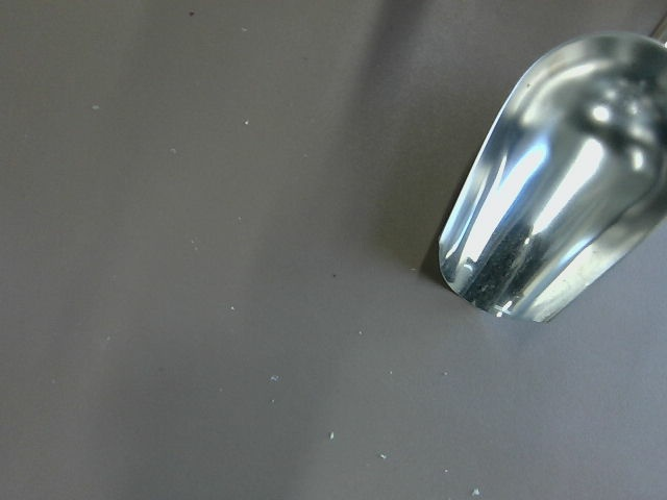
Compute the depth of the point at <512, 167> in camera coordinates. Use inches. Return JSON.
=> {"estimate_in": 9.5}
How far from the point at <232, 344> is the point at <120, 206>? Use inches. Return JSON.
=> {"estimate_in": 3.8}
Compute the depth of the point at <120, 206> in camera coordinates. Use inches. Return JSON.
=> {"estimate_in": 10.2}
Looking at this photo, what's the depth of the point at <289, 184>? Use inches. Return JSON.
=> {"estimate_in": 10.3}
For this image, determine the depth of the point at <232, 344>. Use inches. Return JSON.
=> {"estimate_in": 10.0}
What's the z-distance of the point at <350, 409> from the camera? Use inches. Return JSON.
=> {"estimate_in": 9.9}
